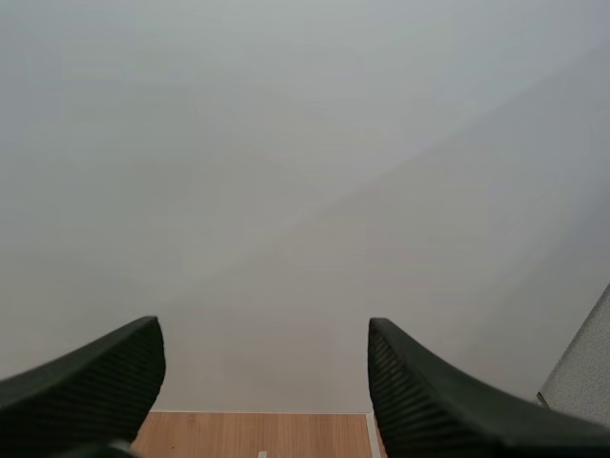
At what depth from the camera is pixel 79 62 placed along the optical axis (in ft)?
0.963

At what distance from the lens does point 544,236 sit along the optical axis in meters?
0.403

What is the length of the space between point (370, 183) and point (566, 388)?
437mm

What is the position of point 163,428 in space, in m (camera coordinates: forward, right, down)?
(0.544, -0.214, 0.291)

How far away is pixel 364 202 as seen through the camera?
373 millimetres

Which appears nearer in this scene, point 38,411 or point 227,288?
point 38,411

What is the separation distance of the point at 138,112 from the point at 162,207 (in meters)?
0.095

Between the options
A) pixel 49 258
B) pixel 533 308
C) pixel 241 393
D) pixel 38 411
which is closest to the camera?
pixel 38 411

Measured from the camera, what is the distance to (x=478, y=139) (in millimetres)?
341

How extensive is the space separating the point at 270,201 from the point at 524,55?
0.255 meters

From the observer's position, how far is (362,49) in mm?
295

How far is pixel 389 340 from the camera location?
0.317 ft

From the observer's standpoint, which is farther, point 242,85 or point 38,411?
point 242,85

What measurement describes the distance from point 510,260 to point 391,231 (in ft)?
0.489

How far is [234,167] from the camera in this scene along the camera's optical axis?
1.141ft

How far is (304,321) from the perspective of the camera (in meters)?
0.464

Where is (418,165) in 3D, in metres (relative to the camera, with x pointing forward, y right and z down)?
(0.353, 0.107, -0.064)

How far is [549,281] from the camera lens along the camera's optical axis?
1.440 ft

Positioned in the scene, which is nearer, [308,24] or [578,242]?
[308,24]

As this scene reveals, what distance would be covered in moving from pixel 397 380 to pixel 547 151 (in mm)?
354

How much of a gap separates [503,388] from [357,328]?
27.0 centimetres

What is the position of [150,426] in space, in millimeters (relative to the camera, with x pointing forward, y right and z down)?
(546, -235, 288)

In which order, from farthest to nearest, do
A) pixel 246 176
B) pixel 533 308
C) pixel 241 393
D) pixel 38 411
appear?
pixel 241 393 → pixel 533 308 → pixel 246 176 → pixel 38 411
